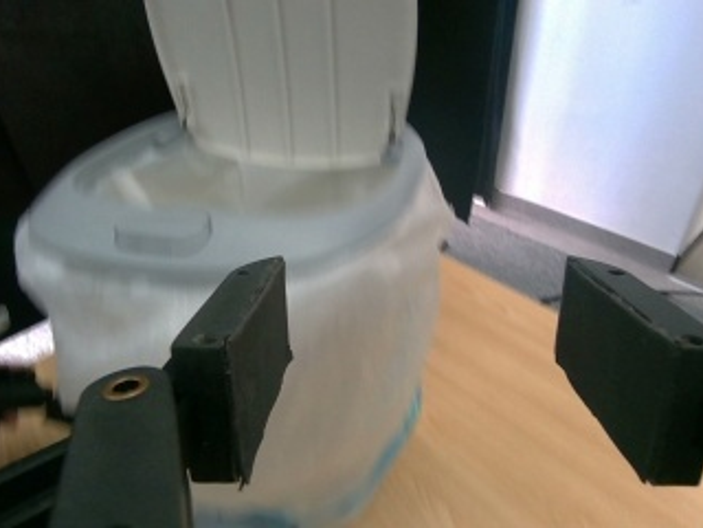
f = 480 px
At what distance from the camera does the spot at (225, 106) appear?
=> Approx. 327 mm.
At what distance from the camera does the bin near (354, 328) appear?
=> Approx. 207 mm.
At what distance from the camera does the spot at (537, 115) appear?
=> Approx. 1720 mm.
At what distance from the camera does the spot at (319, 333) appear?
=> Approx. 198 mm.
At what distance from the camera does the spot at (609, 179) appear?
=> Approx. 1606 mm.
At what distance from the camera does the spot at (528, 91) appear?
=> Approx. 1707 mm.
